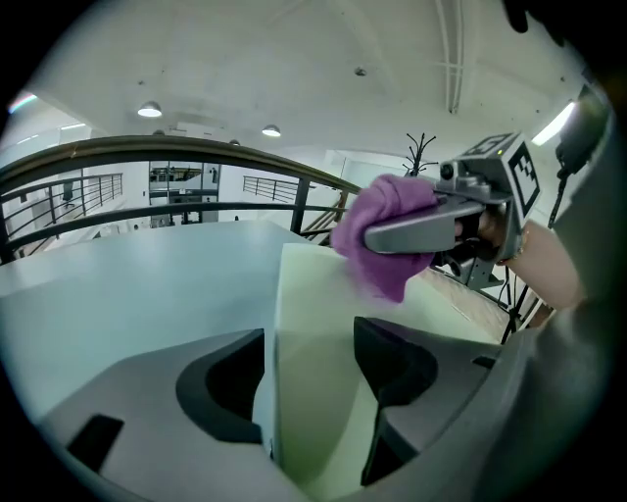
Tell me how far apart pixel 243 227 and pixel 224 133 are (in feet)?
20.617

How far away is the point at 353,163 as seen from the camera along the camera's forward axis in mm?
4528

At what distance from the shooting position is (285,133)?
3.830m

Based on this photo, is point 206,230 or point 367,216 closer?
point 367,216

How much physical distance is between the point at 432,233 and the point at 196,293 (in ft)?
0.922

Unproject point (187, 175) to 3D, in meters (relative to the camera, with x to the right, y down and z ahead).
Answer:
(-5.317, -3.195, 4.767)

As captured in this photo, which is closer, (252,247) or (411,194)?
(411,194)

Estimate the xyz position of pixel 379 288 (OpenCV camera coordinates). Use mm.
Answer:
(70, 39, 145)

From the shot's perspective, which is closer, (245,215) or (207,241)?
(207,241)

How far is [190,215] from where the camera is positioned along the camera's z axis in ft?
16.745

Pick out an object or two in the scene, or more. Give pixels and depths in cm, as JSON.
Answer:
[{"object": "cloth", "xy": [366, 211], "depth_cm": 12.4}, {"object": "sheet", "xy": [313, 324], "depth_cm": 10.8}]

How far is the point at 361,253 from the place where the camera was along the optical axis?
13.4 cm

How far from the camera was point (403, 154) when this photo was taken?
251.8cm

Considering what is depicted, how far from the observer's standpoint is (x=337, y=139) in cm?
322.2

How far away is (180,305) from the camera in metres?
0.148

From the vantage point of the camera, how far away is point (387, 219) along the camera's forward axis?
4.83 inches

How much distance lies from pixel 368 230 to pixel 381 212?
0.021 m

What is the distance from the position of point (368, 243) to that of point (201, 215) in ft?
23.772
